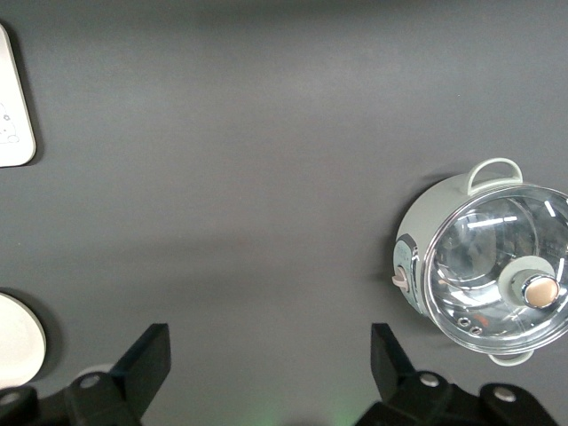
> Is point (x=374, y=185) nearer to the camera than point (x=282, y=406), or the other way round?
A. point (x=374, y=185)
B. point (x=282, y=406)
A.
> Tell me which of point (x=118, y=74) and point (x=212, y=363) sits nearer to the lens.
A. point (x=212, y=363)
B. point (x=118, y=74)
B.
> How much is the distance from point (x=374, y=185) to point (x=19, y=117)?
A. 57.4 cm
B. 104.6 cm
A.
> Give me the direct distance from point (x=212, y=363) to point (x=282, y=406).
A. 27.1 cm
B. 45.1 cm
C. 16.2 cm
C.
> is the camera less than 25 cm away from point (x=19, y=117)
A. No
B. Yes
A.
